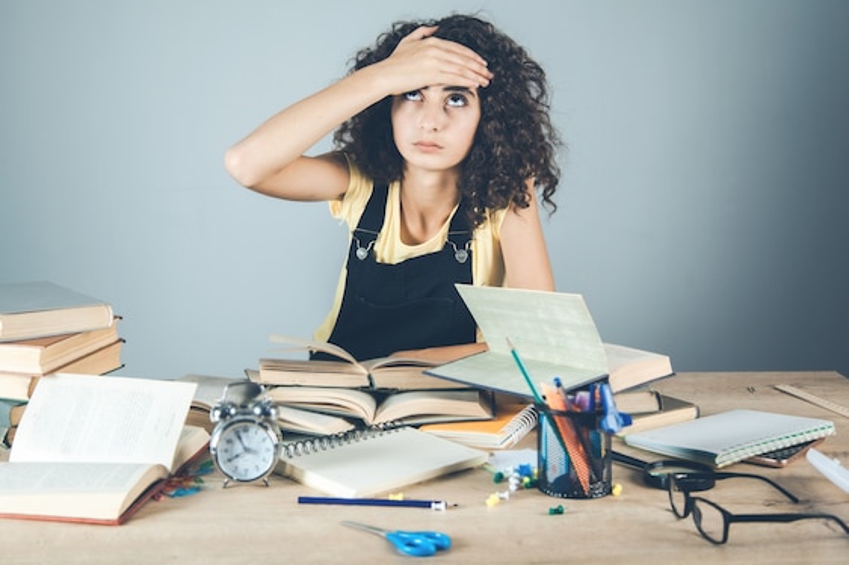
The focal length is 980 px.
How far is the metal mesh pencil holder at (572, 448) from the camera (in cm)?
122.1
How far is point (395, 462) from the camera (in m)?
1.31
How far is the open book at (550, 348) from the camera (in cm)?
146.4
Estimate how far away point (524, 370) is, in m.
1.23
